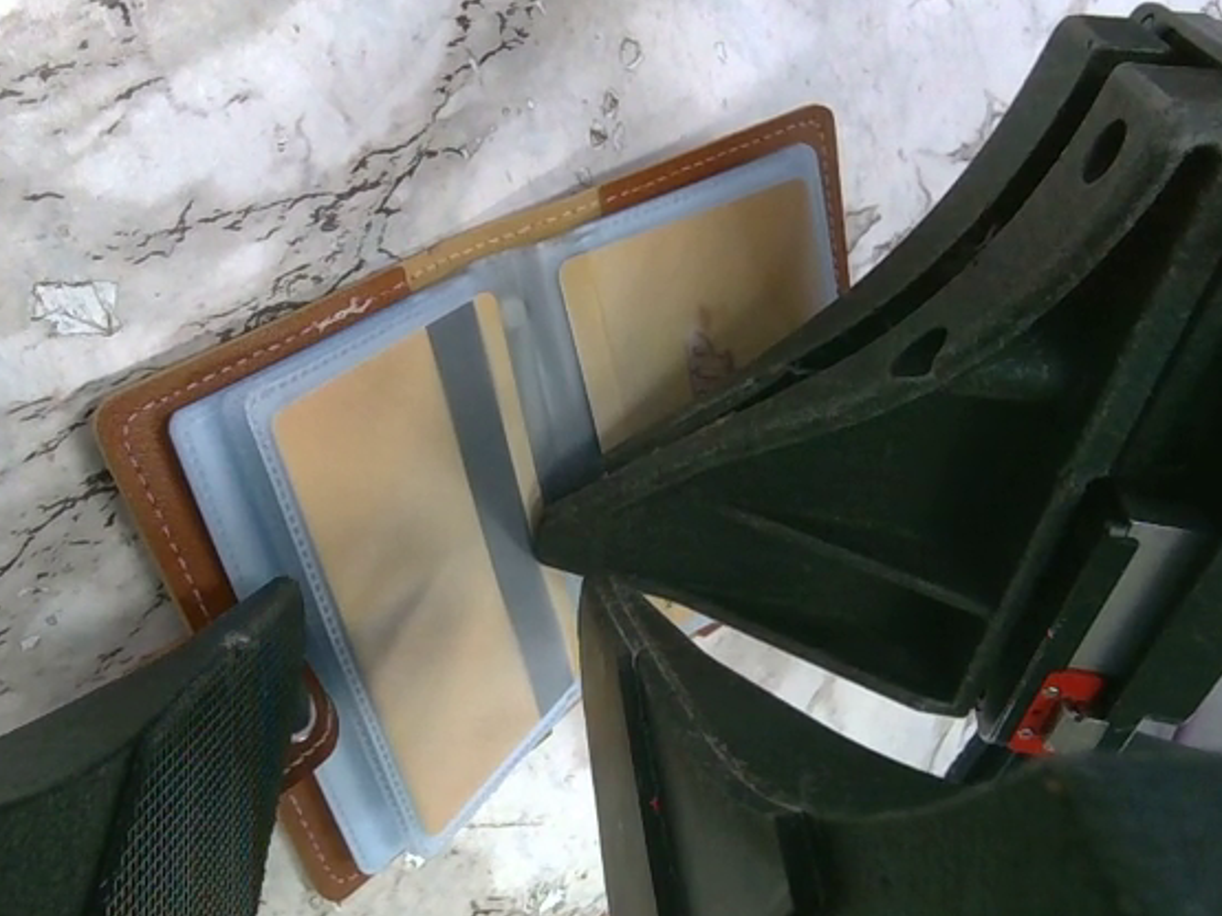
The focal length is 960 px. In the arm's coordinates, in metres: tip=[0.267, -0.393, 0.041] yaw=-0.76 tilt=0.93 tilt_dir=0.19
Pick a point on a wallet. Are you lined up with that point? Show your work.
Wallet: at (344, 456)
Going straight down, the gripper lands at: (380, 574)
Error right in the image ≈ -0.007 m
Error up in the image ≈ 0.021 m
Image right, in the arm's axes = (cos(yaw), sin(yaw)) = (cos(-0.76), sin(-0.76)) = (0.725, -0.689)
Image up, in the arm's axes = (-sin(yaw), cos(yaw)) = (0.689, 0.725)
Move = error right * image right + error up * image up = -0.007 * (0.725, -0.689) + 0.021 * (0.689, 0.725) = (0.009, 0.020) m
Target = tip + move = (0.267, -0.393) + (0.009, 0.020) = (0.276, -0.373) m
Distance to move = sqrt(0.009^2 + 0.020^2) = 0.022 m
Lined up (within 0.02 m)? 0.022 >= 0.02, so no
